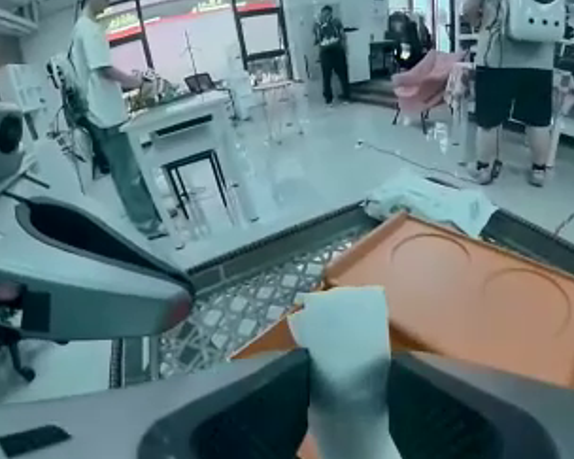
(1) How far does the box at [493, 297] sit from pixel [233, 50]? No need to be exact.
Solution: 5.4 m
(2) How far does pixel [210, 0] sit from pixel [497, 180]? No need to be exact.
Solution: 5.0 m
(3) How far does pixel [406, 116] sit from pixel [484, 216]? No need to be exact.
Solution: 3.5 m
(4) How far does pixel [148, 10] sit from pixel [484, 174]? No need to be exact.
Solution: 5.3 m
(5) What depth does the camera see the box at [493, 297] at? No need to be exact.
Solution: 0.2 m
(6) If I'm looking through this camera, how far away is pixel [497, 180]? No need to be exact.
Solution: 1.6 m
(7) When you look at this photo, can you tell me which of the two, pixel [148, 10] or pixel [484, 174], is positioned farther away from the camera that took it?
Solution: pixel [148, 10]
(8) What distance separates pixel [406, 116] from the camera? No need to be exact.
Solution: 3.3 m
